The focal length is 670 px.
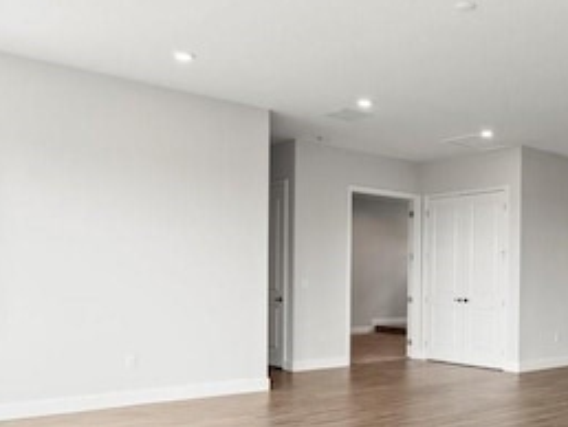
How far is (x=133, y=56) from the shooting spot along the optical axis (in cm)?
600

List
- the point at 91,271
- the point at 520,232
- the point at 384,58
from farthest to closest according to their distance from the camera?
1. the point at 520,232
2. the point at 91,271
3. the point at 384,58

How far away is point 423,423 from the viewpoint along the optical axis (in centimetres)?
528

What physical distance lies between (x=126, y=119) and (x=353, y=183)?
343 centimetres

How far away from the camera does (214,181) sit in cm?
710

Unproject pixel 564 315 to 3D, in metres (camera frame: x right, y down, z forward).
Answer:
(3.86, 1.40, 8.61)

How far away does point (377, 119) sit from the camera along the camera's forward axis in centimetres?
740

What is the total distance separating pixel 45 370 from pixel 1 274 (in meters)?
0.88

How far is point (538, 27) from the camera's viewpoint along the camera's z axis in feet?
14.8

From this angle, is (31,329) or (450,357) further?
(450,357)

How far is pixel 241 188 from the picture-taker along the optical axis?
7.25m

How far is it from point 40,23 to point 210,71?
1.33 metres

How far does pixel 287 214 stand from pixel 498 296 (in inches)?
115

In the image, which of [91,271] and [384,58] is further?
[91,271]

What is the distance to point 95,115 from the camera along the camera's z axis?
6573 millimetres

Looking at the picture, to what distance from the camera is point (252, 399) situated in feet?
21.8

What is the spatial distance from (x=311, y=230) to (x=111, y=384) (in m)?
3.22

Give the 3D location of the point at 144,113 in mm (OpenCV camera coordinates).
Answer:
(-1186, -876, 6811)

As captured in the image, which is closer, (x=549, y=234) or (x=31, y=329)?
(x=31, y=329)

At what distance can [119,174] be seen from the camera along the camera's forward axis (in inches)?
261

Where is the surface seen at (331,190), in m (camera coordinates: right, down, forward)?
(0.67, -0.28, 8.96)

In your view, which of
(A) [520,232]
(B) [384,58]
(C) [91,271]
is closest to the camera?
(B) [384,58]

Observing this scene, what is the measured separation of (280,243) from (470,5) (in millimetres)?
5088
